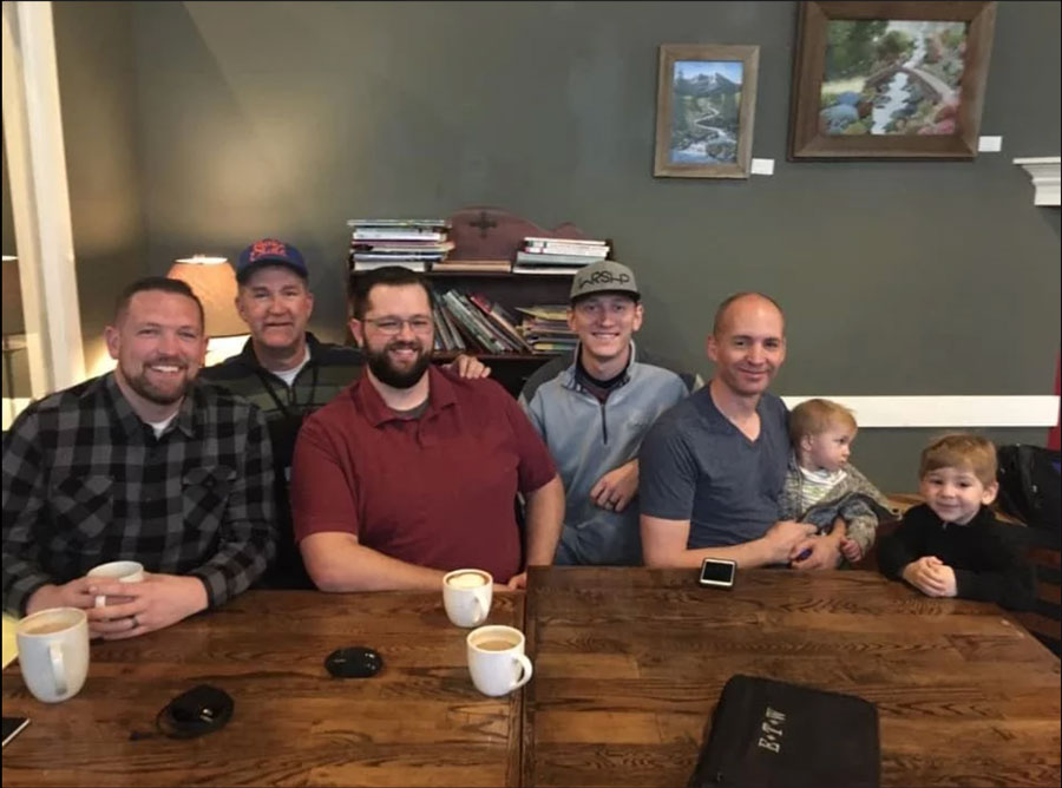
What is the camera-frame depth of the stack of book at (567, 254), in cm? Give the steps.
Edges: (515, 254), (608, 257)
True size across the view ≈ 32.5 cm
Apparent size = sqrt((608 - 515)^2 + (257 - 254)^2) = 93 px
Focal length ≈ 860 px
Depth = focal length * true size / apparent size = 860 * 32.5 / 93 = 300.5 cm
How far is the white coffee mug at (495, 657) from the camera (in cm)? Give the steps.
Edges: (499, 625), (499, 697)
True size across the view ≈ 9.3 cm
Apparent size = 697 - 625 = 72 px
Depth = focal length * true size / apparent size = 860 * 9.3 / 72 = 111.1 cm
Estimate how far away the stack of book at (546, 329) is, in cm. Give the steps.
Edges: (521, 333), (575, 334)
True size across the view ≈ 18.5 cm
Apparent size = sqrt((575 - 521)^2 + (334 - 333)^2) = 54 px
Depth = focal length * true size / apparent size = 860 * 18.5 / 54 = 294.6 cm
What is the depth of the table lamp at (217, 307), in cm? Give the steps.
Edges: (193, 255), (236, 353)
True size across the view ≈ 34.8 cm
Apparent size = sqrt((236 - 193)^2 + (353 - 255)^2) = 107 px
Depth = focal length * true size / apparent size = 860 * 34.8 / 107 = 279.7 cm
